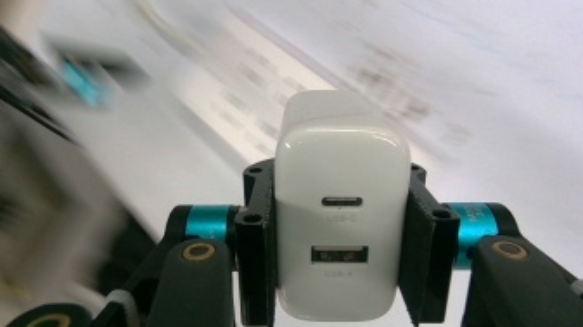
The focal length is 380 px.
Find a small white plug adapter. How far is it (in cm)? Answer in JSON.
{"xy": [341, 156], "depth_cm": 8.5}
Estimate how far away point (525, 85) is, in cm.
24.7
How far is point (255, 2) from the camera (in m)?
0.335
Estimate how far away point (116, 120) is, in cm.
40.1
